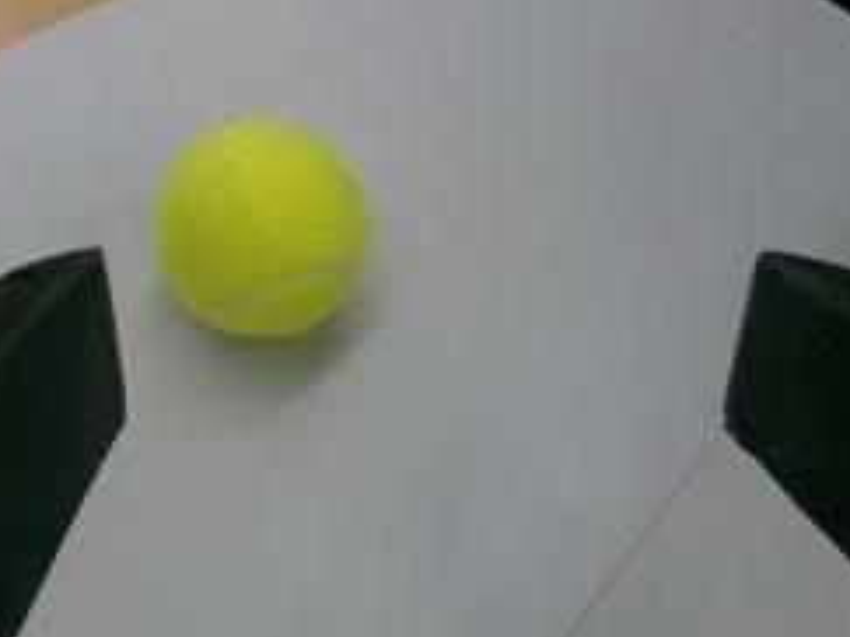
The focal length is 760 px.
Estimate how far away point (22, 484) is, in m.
0.078
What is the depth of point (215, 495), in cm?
22.8
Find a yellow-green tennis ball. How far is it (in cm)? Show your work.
Position in the image: (260, 211)
Edge pixels: (260, 120), (260, 334)
Size in the image = 334 − 120 = 214 px
Physical size ≈ 6.1 cm
Distance from the camera = focal length × physical size ÷ size in the image = 760 × 6.1 ÷ 214 = 21.7 cm
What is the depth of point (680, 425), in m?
0.267
